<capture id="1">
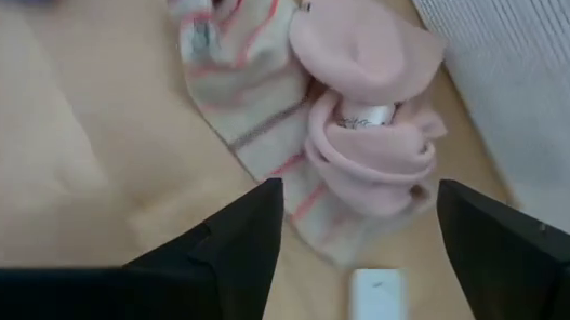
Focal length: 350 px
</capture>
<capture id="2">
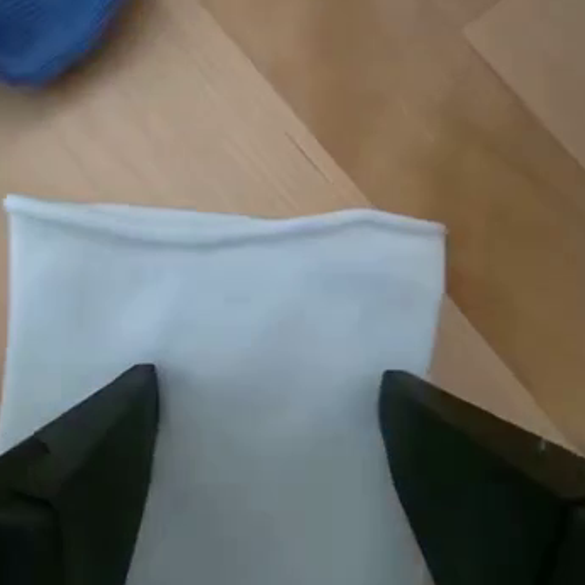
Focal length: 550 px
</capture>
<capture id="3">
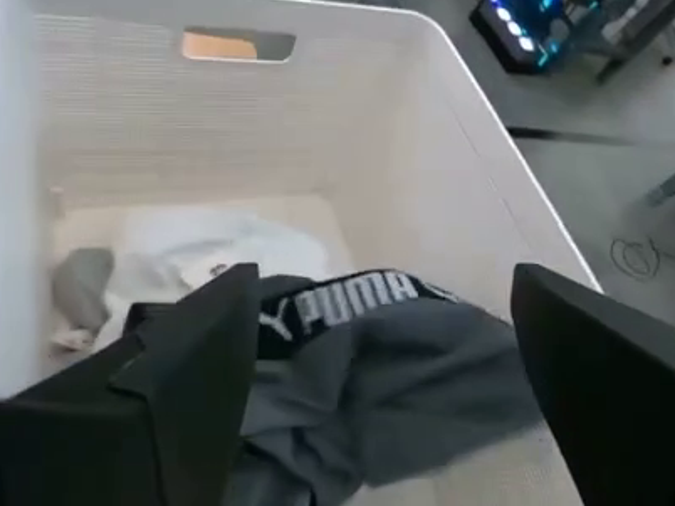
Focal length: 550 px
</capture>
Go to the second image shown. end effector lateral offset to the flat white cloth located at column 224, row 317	Left: 1.0cm.
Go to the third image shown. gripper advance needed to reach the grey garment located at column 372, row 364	15.7cm.
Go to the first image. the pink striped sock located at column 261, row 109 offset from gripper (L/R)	Left: 4.4cm.
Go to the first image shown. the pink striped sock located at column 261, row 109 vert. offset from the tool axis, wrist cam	Up: 0.8cm.
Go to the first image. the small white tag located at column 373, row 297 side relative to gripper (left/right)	Right.
